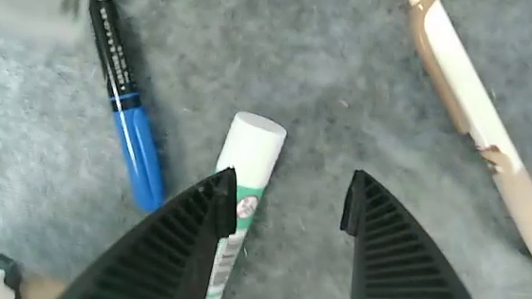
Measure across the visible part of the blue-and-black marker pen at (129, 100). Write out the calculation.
True span ≈ 1.1 cm
Edges: (111, 106), (139, 98)
Span in the image = √((139 − 111)² + (106 − 98)²) = 29 px
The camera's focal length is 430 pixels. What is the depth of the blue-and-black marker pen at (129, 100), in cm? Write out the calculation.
Depth = focal length × true span / span in the image = 430 × 1.1 / 29 = 16.3 cm
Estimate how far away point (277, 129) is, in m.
0.158
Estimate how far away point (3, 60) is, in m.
0.175
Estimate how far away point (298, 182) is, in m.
0.167
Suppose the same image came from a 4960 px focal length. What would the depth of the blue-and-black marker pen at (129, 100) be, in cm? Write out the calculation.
Depth = focal length × true span / span in the image = 4960 × 1.1 / 29 = 188.1 cm
